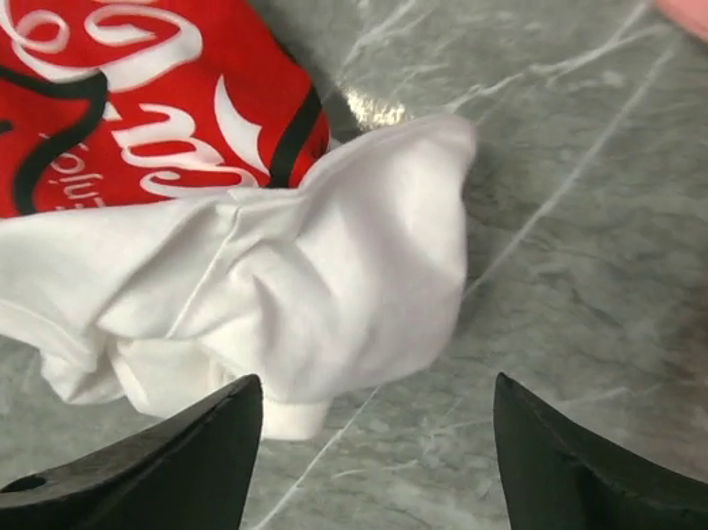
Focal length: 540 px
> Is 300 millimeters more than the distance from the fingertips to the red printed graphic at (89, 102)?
Yes
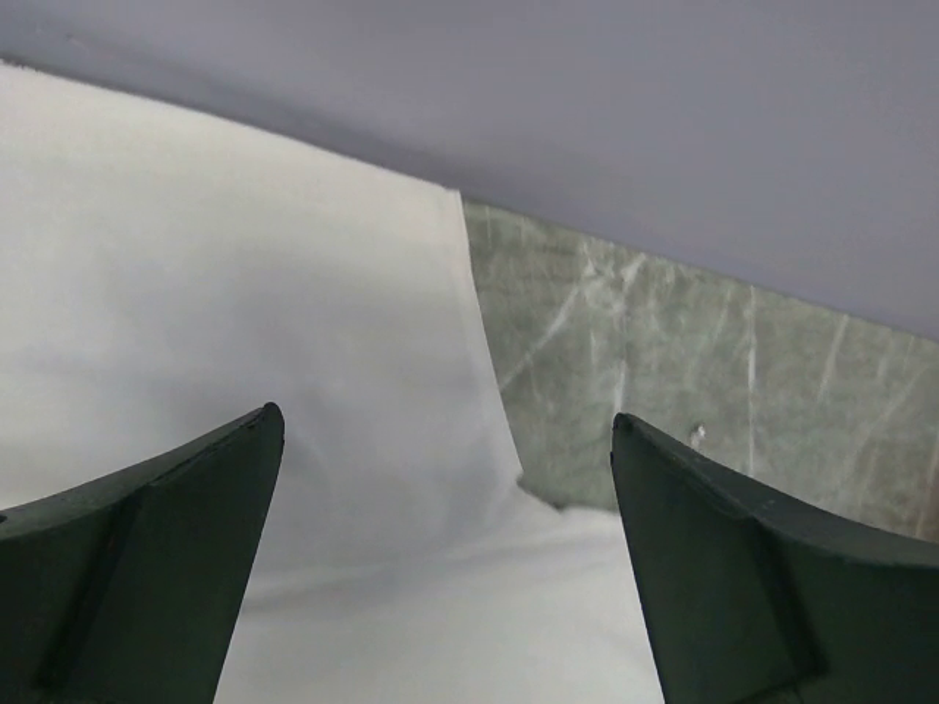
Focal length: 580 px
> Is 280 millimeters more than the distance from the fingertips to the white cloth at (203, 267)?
Yes
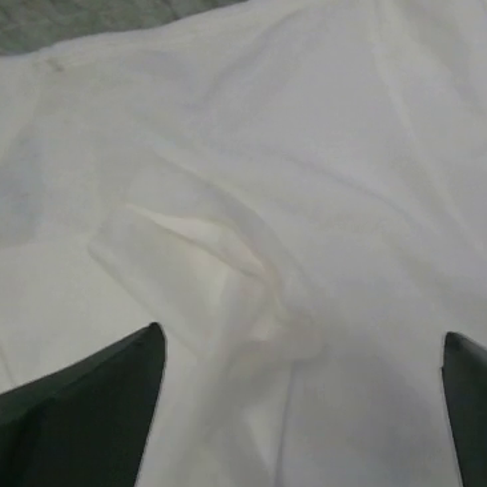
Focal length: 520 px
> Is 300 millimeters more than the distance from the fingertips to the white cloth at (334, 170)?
Yes
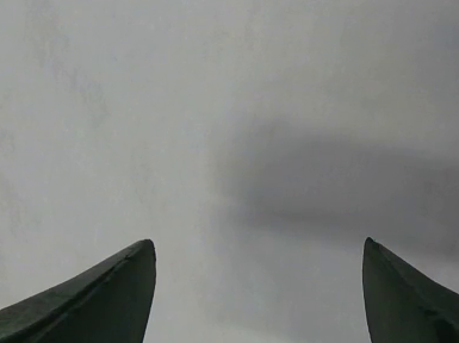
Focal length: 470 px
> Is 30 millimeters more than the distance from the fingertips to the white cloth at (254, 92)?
No
